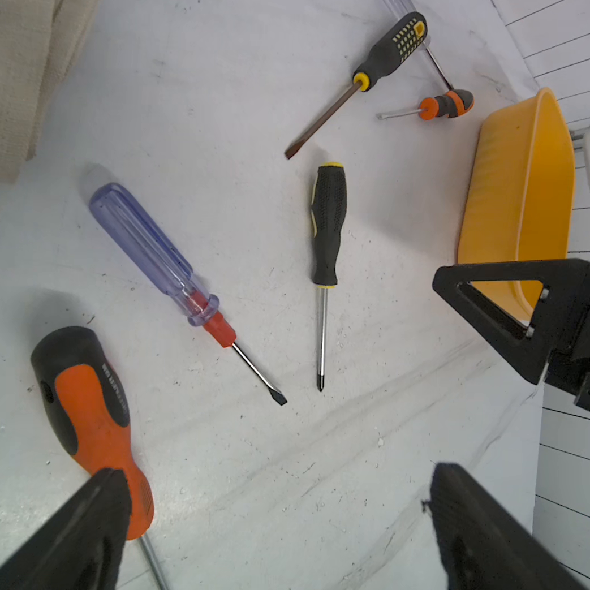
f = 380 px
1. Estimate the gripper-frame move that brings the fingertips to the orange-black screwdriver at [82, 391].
Left: 3.0 in, down: 1.1 in, forward: 2.2 in
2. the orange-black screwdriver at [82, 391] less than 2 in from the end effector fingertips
No
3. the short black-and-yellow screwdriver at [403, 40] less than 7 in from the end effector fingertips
No
